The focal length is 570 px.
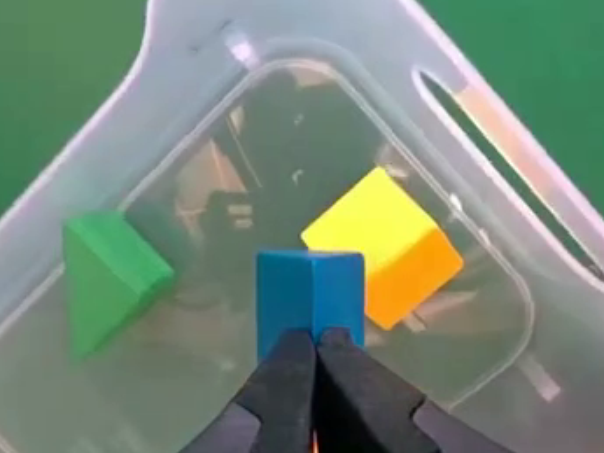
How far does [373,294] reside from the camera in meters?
0.162

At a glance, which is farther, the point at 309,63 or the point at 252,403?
the point at 309,63

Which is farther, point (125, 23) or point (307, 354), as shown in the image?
point (125, 23)

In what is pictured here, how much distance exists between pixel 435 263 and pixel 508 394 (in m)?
0.056

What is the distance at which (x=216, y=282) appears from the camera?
18.5 centimetres

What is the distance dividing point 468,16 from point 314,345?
113 millimetres

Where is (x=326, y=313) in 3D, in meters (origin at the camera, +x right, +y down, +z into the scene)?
(0.004, 0.017, 0.108)

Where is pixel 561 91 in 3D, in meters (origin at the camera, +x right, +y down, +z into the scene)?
(0.073, -0.038, 0.167)

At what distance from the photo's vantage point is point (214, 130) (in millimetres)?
176

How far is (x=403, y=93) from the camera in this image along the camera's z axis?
17.0cm

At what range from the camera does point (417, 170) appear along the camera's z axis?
0.571 feet

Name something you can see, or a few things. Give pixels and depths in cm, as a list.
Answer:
- small blue block (309,289): 10.6 cm
- green wedge (112,271): 15.3 cm
- yellow cube (382,252): 16.1 cm

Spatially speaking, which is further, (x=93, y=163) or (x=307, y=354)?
(x=93, y=163)

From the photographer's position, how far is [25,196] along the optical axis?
183 millimetres

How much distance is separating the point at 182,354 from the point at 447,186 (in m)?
0.103

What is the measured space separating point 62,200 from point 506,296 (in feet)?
0.480

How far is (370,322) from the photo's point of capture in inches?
7.21

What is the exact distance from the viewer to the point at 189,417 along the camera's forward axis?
19.6 cm
